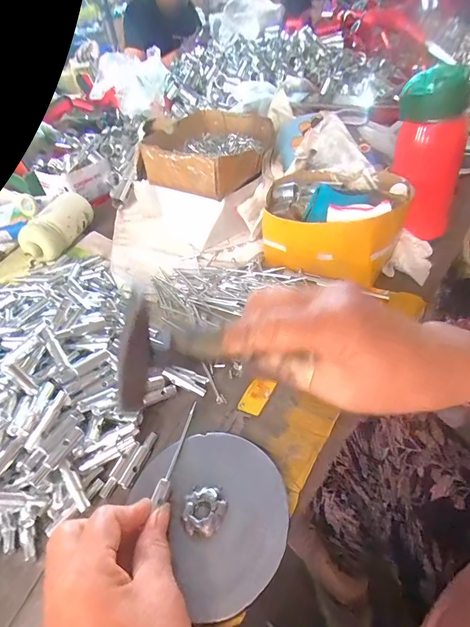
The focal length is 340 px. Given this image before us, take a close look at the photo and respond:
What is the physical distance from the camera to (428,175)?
1.620 feet

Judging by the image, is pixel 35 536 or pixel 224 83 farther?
pixel 224 83

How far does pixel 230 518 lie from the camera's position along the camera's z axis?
261mm

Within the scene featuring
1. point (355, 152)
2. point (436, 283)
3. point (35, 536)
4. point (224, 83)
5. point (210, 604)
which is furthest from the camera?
point (436, 283)

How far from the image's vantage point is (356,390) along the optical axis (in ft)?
0.641

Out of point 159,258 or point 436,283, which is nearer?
point 159,258

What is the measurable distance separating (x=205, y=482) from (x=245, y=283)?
26.2 centimetres

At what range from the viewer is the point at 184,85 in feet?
2.659

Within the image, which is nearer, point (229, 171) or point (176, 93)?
point (229, 171)

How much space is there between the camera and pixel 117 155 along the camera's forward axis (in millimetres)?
773

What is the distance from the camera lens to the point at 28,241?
559 mm

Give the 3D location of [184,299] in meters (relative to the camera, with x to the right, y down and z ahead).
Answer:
(-0.069, -0.020, 0.467)

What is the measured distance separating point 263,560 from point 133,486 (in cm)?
12.1

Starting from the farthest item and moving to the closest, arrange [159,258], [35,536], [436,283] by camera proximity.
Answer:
[436,283] → [159,258] → [35,536]

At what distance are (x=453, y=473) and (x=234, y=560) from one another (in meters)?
0.306

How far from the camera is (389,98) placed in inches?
27.50

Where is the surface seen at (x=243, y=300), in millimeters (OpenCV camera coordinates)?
(11, -17, 452)

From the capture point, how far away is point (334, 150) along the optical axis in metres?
0.478

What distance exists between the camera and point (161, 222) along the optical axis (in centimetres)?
64.4

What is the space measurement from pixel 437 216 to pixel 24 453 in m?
0.660

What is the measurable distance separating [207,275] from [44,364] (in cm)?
23.9

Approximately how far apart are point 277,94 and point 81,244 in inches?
17.37

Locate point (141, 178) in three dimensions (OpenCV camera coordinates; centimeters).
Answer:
(-16.1, -23.3, 59.0)
